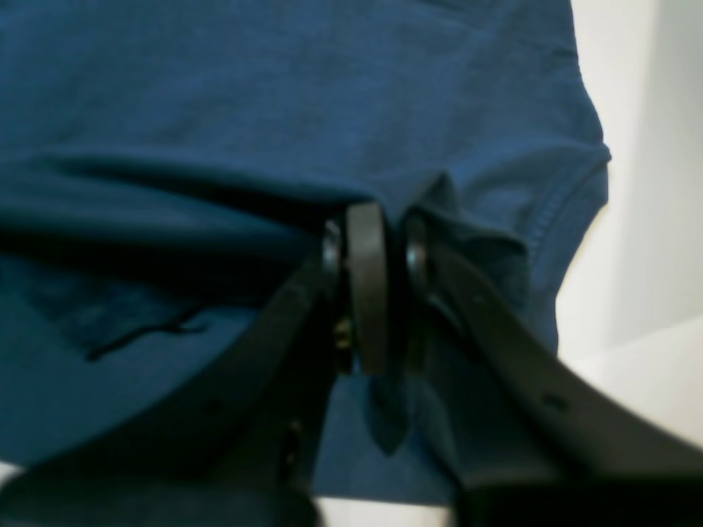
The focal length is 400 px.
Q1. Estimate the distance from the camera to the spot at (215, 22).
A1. Maybe 190 millimetres.

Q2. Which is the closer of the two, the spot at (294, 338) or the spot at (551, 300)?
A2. It looks like the spot at (294, 338) is nearer.

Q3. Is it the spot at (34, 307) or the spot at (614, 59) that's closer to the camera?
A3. The closer one is the spot at (34, 307).

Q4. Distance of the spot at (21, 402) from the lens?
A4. About 153 millimetres from the camera.

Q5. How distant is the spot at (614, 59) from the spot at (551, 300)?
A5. Roughly 143 millimetres.

